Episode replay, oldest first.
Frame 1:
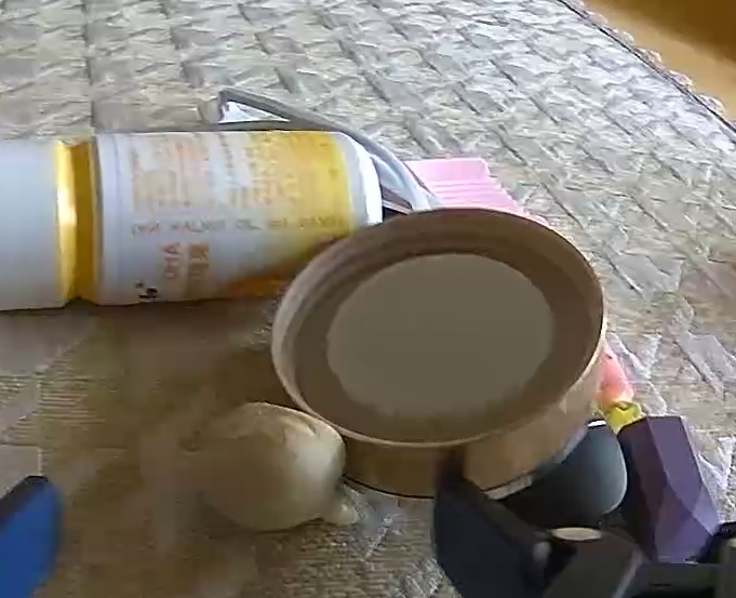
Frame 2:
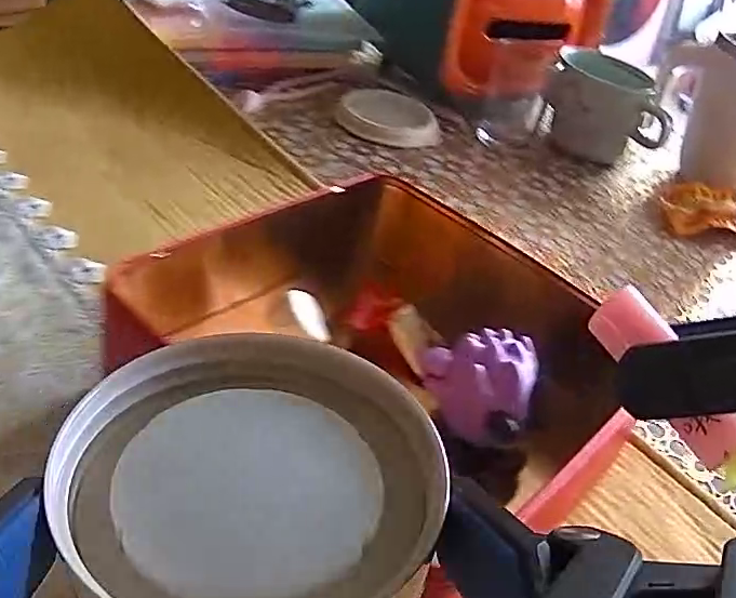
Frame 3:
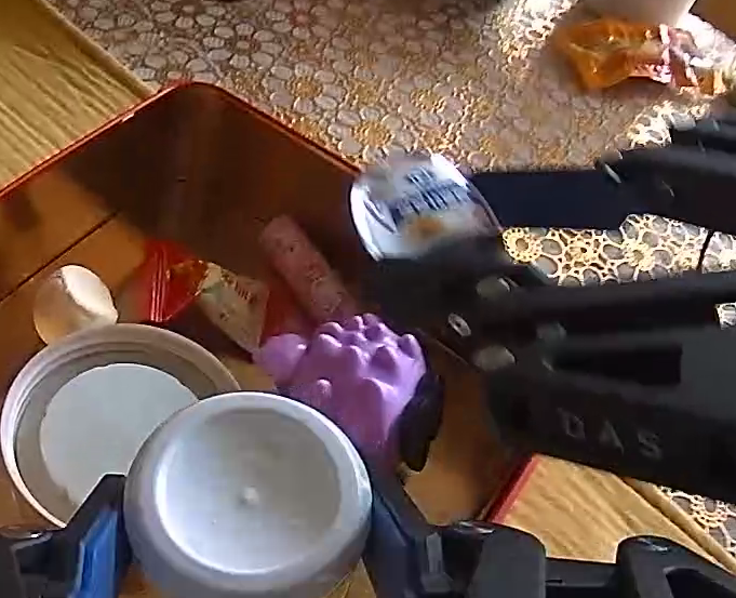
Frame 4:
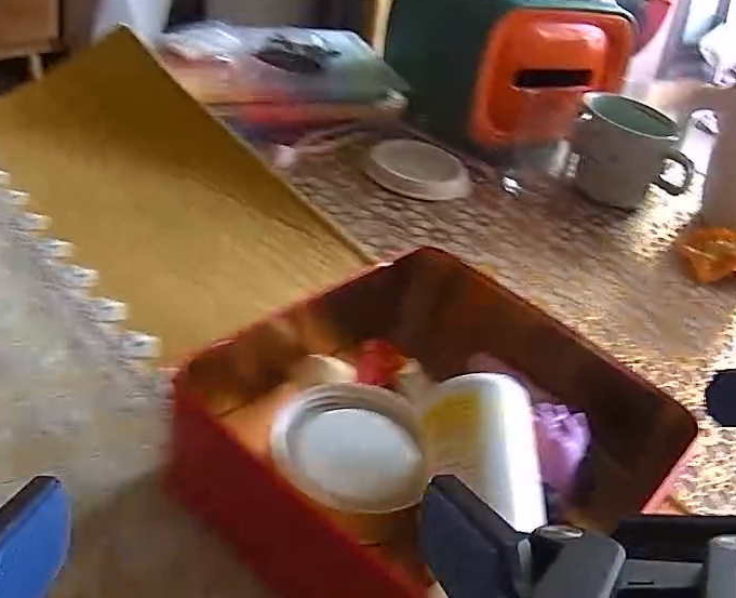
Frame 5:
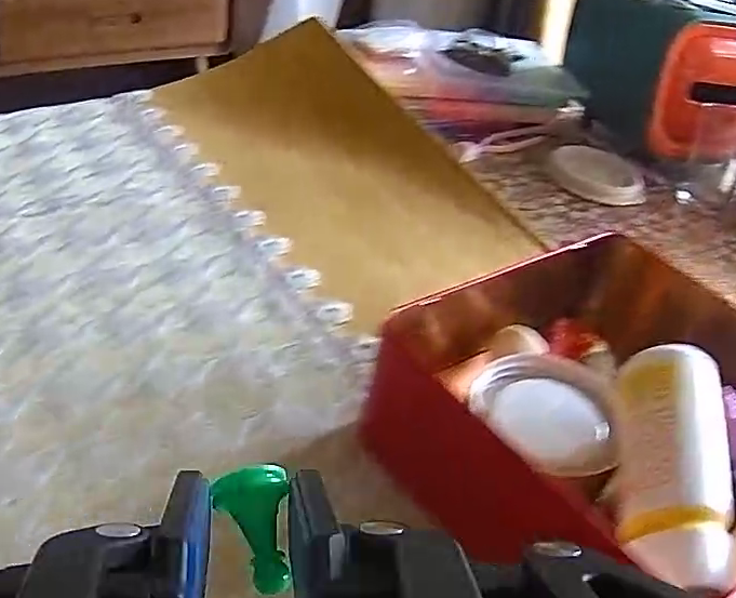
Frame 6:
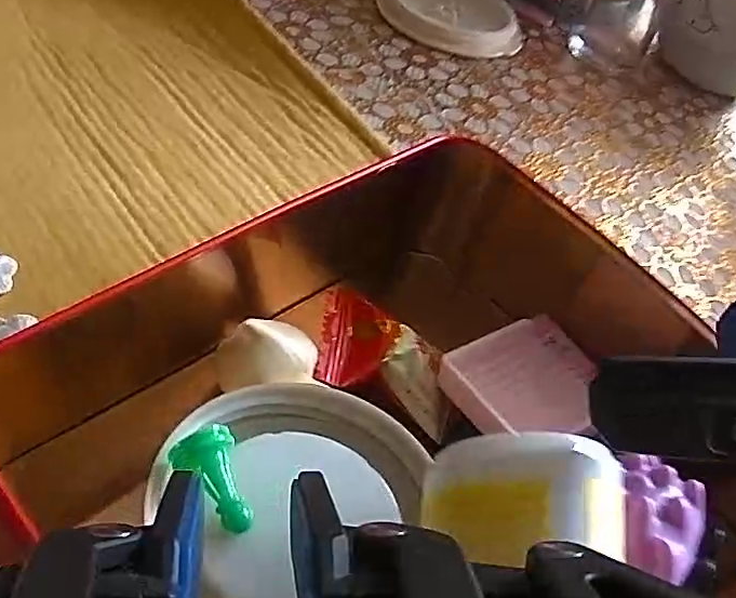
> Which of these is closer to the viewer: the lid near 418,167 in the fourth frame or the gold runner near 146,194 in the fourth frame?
The gold runner.
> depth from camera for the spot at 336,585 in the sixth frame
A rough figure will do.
0.10 m.
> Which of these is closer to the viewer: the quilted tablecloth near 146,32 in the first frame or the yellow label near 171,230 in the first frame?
The yellow label.
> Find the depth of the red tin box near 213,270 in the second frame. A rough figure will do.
0.36 m.
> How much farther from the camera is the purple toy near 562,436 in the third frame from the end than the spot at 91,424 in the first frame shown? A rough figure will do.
0.16 m.
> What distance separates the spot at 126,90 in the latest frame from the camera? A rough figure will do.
0.34 m.
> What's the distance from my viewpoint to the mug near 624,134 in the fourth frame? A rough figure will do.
0.62 m.
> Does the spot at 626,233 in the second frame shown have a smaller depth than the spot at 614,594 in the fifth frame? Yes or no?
No.
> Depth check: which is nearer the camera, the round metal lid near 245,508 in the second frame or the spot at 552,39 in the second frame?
The round metal lid near 245,508 in the second frame.
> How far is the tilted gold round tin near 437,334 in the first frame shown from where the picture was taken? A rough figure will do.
0.18 m.
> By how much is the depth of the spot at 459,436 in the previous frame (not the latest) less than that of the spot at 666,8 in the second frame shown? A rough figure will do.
2.06 m.
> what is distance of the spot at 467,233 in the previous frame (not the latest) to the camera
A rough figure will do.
0.54 m.
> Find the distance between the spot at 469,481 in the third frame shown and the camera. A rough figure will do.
0.28 m.
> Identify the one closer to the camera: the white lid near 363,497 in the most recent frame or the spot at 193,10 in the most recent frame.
The white lid near 363,497 in the most recent frame.
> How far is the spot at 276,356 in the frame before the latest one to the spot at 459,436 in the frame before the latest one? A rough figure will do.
0.13 m.
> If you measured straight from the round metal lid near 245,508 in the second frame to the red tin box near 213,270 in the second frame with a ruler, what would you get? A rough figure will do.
0.23 m.
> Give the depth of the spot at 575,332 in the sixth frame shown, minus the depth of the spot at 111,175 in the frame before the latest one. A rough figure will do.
-0.27 m.
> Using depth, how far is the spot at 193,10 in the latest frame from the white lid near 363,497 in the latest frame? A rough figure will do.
0.28 m.
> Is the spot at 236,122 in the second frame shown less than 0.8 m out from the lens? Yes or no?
Yes.
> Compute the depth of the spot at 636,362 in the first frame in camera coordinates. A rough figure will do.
0.25 m.
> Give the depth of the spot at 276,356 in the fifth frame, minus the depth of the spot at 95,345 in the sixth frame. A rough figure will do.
0.22 m.
